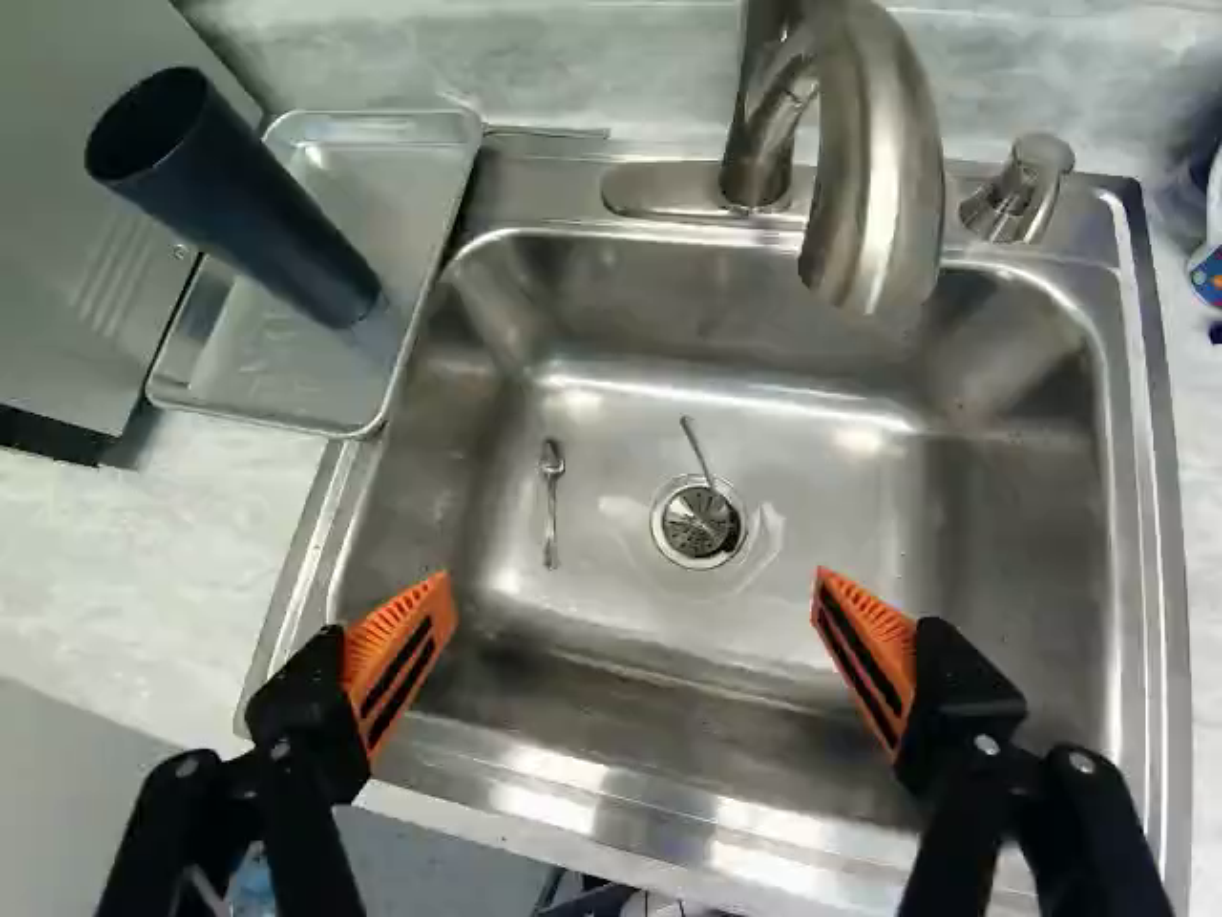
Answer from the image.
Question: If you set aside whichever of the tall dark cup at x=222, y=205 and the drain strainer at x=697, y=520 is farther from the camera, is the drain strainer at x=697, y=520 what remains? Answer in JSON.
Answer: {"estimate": "no"}

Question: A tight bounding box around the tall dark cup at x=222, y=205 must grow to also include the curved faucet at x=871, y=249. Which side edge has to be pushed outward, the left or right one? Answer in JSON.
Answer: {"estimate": "right"}

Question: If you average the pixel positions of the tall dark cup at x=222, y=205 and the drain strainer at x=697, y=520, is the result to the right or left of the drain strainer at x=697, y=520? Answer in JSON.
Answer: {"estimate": "left"}

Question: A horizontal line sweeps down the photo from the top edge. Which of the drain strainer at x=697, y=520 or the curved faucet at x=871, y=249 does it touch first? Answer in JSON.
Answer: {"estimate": "the curved faucet"}

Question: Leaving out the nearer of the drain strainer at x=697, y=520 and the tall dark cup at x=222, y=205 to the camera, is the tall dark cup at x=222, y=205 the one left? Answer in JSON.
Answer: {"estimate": "no"}

